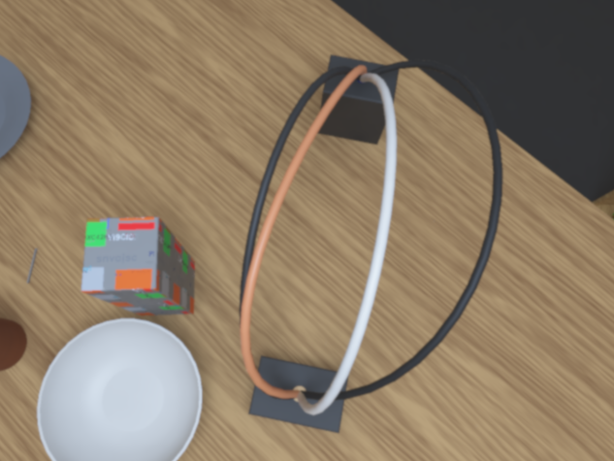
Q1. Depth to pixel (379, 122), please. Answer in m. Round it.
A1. It's roughly 0.68 meters from the lens.

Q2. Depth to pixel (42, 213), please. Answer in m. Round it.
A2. It's roughly 0.69 meters from the lens.

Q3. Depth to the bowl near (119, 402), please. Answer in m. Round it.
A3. It's roughly 0.62 meters from the lens.

